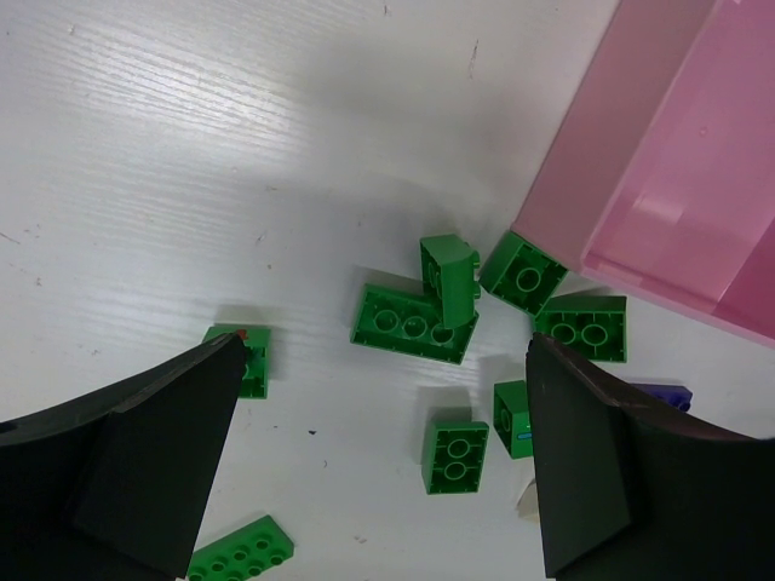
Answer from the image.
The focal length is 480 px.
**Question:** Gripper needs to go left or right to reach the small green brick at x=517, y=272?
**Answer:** right

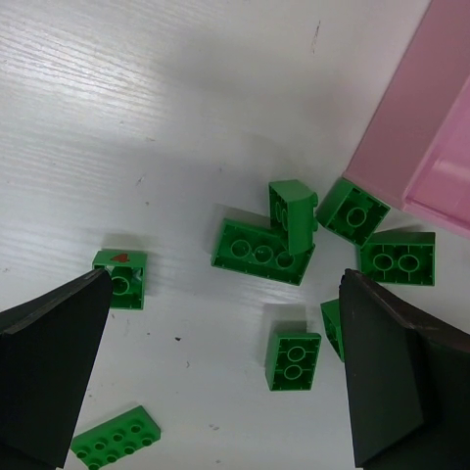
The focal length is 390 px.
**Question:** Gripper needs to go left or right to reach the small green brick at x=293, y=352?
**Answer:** right

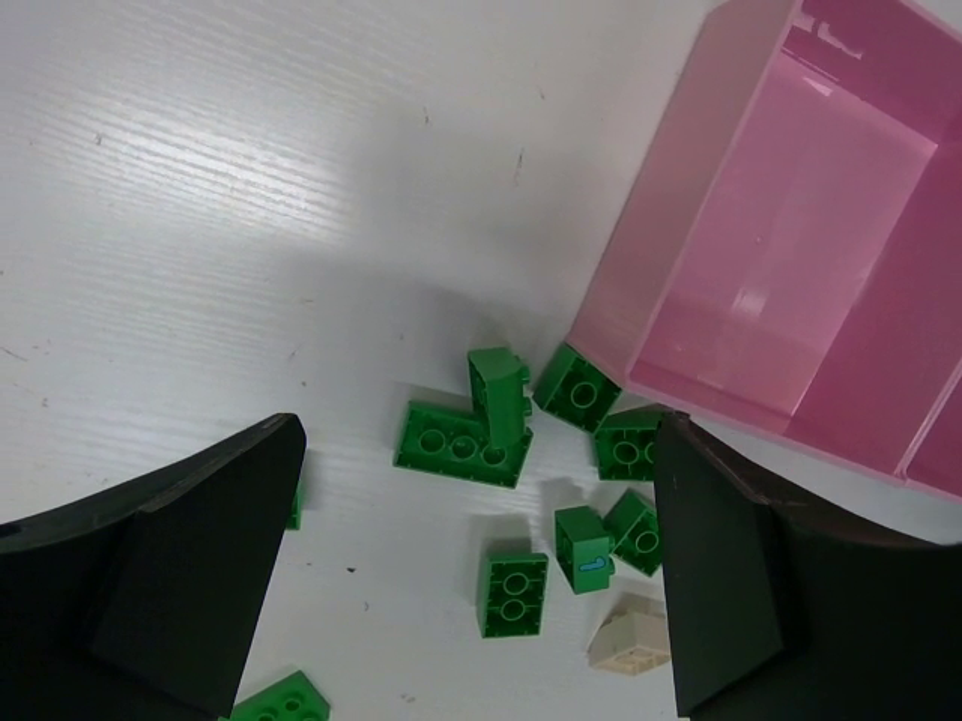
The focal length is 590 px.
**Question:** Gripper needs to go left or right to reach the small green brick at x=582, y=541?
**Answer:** right

